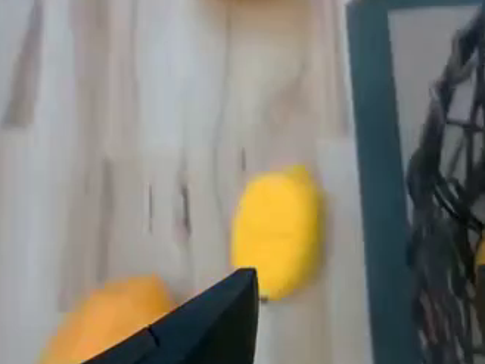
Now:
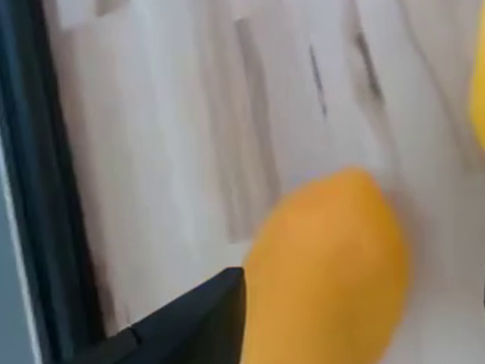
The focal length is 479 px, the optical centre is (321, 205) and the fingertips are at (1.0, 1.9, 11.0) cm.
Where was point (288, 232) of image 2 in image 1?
[93, 312]
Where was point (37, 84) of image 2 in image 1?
out of view
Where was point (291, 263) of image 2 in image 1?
[90, 330]
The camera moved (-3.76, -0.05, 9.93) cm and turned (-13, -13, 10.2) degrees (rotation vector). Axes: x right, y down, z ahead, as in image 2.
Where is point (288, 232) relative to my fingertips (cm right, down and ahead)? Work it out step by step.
Same point in image 1: (93, 312)
Lens distortion: small
With the camera's turn undone = (93, 312) rotated by (13, 13, -10.2) degrees = (230, 224)
Parallax in x = 230 - 288 = -58 px
Pixels from centre = 230 - 321 = -91 px
Depth = (focal length * move right - pixels from centre * move ahead) / parallax = (479 * (-3.76) - (-91) * 9.93) / (-58) = (-1801.04 - (-903.63)) / (-58) = -897.41 / (-58) = 15.5 cm
Right of the camera = (x - centre x) * depth / focal length = (288 - 321) * 15.5 / 479 = -1.1 cm
Down from the camera = (y - centre y) * depth / focal length = (232 - 205) * 15.5 / 479 = 0.9 cm
Offset = (right, down, depth) - fingertips = (-1.1, 0.9, 15.5) - (1.0, 1.9, 11.0) = (-2.1, -1.0, 4.5) cm
If I closed now, would that point be between the fingertips? no
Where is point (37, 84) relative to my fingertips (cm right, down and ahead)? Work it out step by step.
Same point in image 1: out of view, so can't triangulate
Depth by eye: about 22.2 cm
Right of the camera: about -13.3 cm
Down from the camera: about -5.7 cm
Offset = (right, down, depth) - fingertips = (-13.3, -5.7, 22.2) - (1.0, 1.9, 11.0) = (-14.3, -7.6, 11.2) cm
If I closed now, would that point be between the fingertips? no
